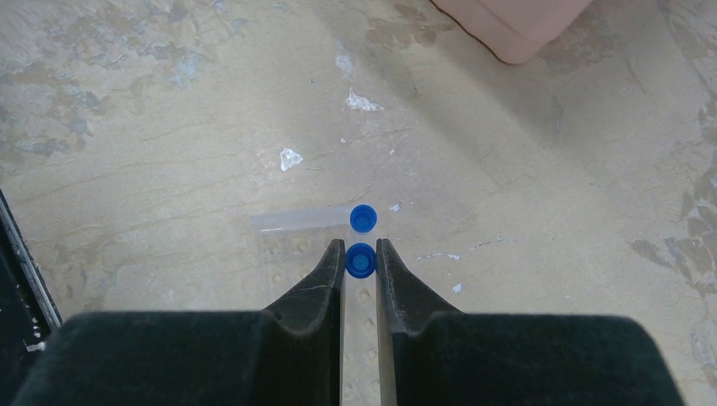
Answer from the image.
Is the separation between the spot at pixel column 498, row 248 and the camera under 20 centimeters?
No.

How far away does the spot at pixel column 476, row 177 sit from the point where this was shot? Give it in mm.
Maybe 277 millimeters.

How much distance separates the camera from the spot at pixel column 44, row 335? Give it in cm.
Somewhere near 22.7 centimeters.

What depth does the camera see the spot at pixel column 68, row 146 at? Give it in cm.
The spot at pixel column 68, row 146 sits about 25.9 centimeters away.

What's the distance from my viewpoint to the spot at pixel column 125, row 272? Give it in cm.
Roughly 24.2 centimeters.

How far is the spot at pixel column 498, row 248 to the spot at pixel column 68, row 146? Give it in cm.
Around 31.7 centimeters.

